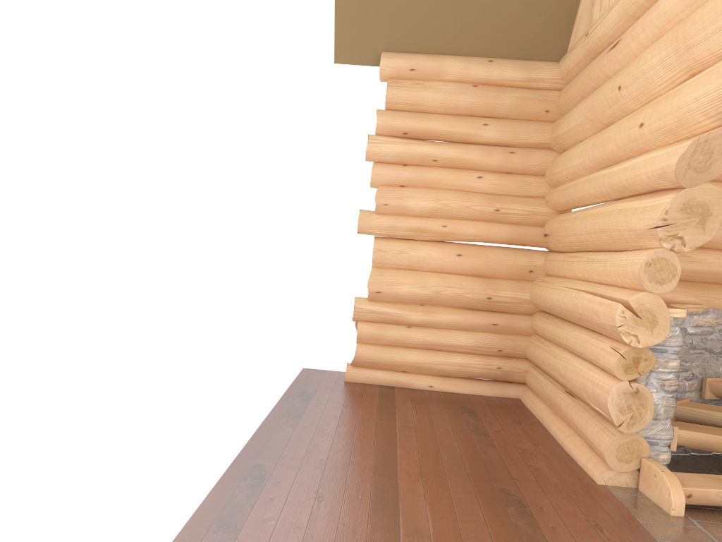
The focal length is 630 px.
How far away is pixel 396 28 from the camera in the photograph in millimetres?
7988

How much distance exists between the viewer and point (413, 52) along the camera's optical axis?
8.17 meters

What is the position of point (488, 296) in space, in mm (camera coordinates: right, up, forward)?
(1664, -335, 8130)

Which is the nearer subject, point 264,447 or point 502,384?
point 264,447

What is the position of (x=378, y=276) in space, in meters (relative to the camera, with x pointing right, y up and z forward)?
(0.23, -0.07, 8.27)

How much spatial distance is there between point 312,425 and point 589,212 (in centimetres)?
353

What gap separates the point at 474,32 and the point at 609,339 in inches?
172

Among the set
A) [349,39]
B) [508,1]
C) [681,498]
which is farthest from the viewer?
[349,39]

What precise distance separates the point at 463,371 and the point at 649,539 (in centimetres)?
413

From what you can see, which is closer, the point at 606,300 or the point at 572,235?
the point at 606,300

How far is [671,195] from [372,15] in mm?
4721

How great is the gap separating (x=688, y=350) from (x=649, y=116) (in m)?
2.59

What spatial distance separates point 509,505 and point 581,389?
171 centimetres

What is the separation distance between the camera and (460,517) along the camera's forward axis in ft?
14.1

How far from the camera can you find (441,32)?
7967 millimetres

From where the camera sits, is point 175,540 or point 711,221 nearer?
point 175,540

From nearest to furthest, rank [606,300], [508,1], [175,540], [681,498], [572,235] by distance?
[175,540], [681,498], [606,300], [572,235], [508,1]

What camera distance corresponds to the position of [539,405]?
7.40 m

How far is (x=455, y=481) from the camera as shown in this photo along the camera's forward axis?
196 inches

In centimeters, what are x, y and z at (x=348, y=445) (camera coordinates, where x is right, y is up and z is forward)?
(-11, -158, 565)

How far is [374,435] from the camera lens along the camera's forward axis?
238 inches

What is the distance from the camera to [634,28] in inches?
216

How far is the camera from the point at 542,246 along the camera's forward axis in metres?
8.26
